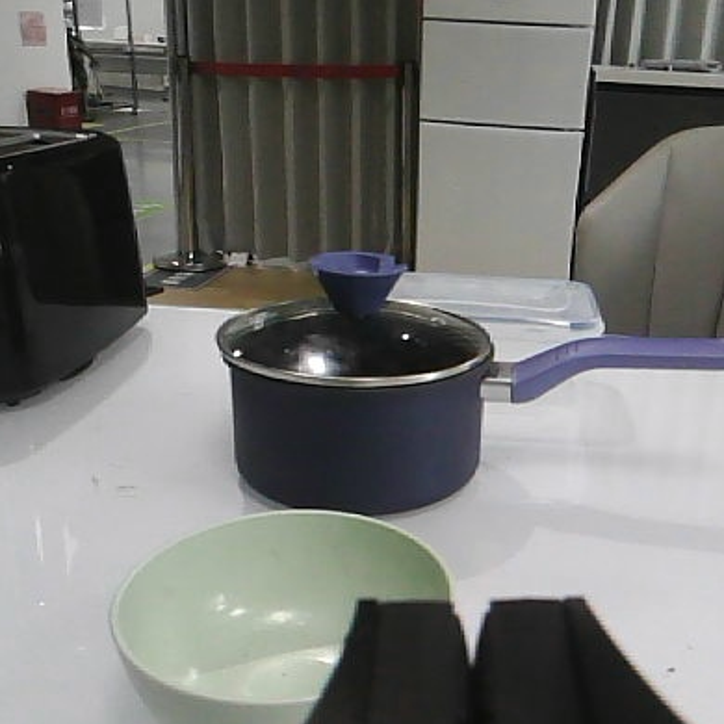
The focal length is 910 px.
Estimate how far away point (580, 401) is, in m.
0.74
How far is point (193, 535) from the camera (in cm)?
41.9
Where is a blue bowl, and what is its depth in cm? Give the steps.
Pixel: (359, 279)
Opposite edges: (320, 284), (394, 284)
Size in the image = 394 − 320 = 74 px
True size ≈ 4.6 cm
Distance from the camera = focal length × true size ÷ size in the image = 910 × 4.6 ÷ 74 = 56.6 cm
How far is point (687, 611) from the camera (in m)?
0.47
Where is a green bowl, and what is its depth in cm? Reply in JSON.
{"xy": [231, 622], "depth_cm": 43.9}
